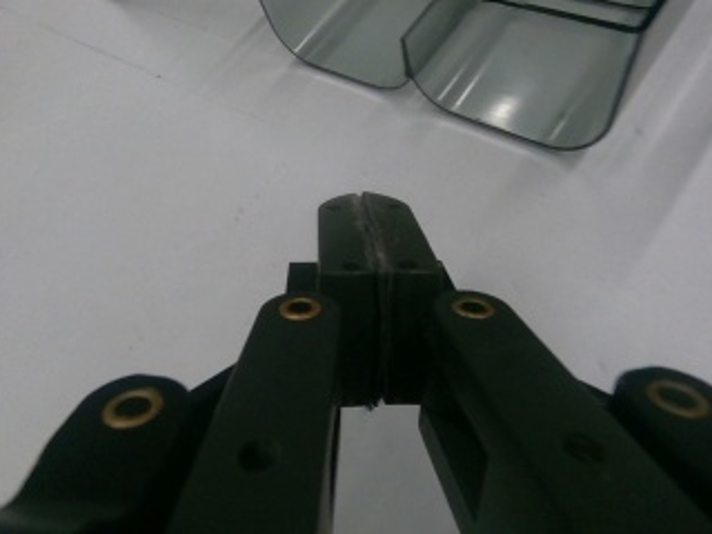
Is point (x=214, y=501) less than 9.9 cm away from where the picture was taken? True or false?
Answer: True
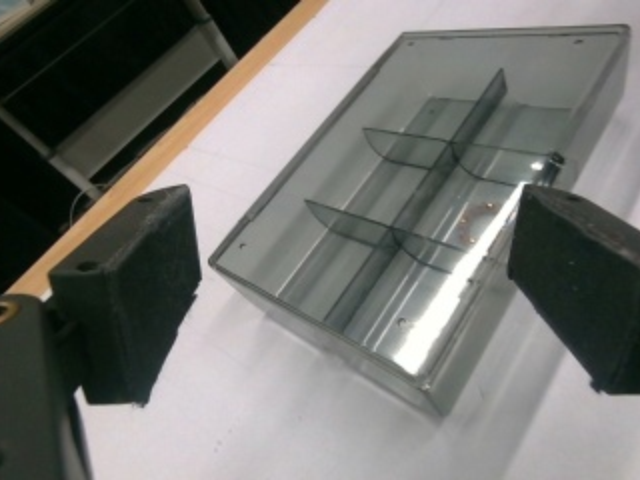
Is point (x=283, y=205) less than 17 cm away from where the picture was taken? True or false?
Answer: False
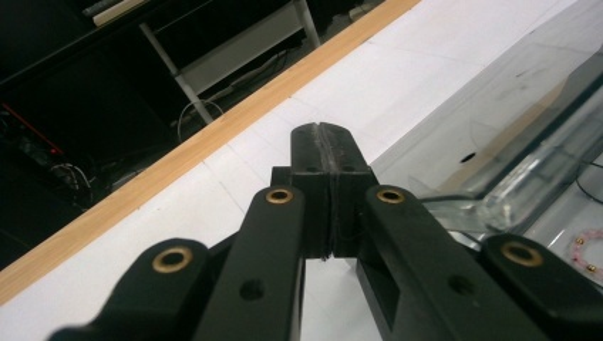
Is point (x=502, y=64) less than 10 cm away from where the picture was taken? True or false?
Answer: False
